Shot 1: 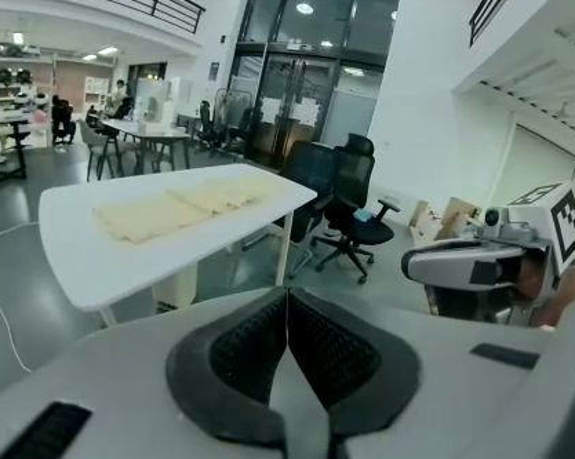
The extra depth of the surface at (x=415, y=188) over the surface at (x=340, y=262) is 1.17 m.
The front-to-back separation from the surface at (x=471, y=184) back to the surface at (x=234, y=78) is 1.35 m.
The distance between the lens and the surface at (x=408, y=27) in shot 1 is 2.16 m.
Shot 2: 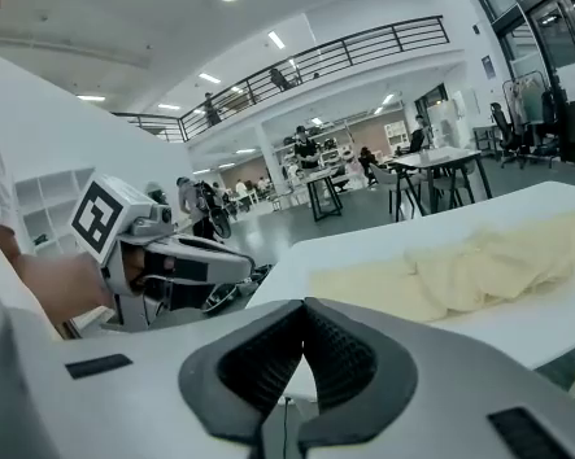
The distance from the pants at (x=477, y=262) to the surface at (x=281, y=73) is 5.78 m.
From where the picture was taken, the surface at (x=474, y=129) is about 2.96 m away.
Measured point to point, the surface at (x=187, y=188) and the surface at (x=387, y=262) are 2.93 m apart.
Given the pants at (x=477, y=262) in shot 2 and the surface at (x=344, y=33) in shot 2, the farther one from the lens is the surface at (x=344, y=33) in shot 2.
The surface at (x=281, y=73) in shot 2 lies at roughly 4.24 m from the camera.
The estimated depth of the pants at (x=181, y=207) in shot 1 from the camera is 0.67 m.
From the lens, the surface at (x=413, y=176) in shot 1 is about 3.14 m away.
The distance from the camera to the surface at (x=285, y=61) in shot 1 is 3.51 m.
